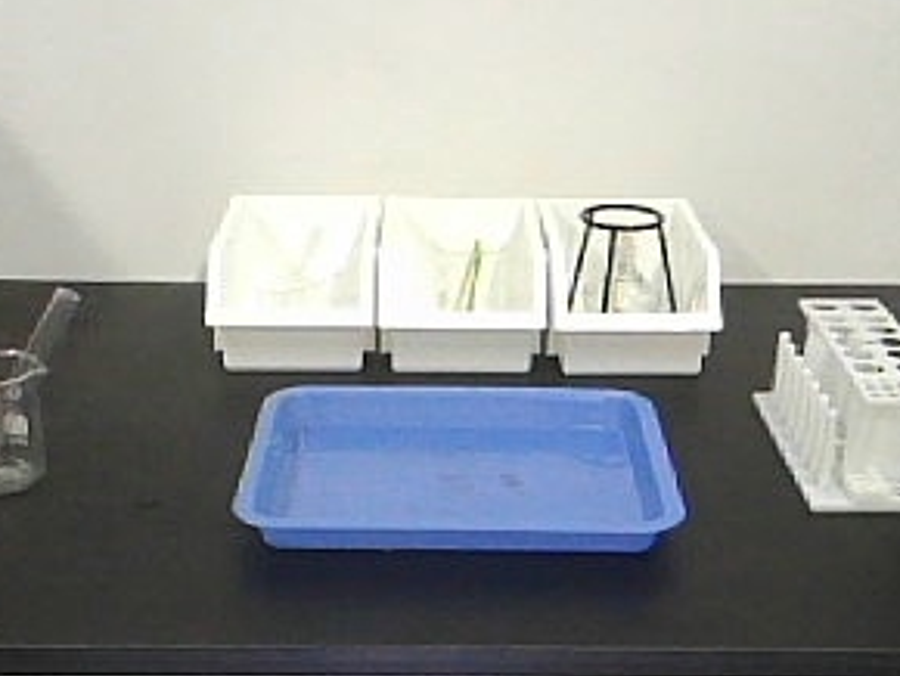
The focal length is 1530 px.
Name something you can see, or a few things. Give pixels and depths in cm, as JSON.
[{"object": "white test tube rack", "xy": [848, 410], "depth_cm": 117.2}, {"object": "black wire tripod stand", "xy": [616, 218], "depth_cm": 156.2}, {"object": "yellow green stirrers", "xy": [470, 286], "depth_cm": 156.4}, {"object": "blue plastic tray", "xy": [327, 469], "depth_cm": 123.9}]
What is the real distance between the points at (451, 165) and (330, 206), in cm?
13.5
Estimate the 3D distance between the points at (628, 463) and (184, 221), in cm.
64.7
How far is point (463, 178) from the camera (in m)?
1.607
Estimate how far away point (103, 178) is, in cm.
162.4
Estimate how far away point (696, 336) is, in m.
1.382
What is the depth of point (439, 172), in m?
1.607
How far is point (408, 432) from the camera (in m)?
1.297
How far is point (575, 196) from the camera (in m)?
1.603
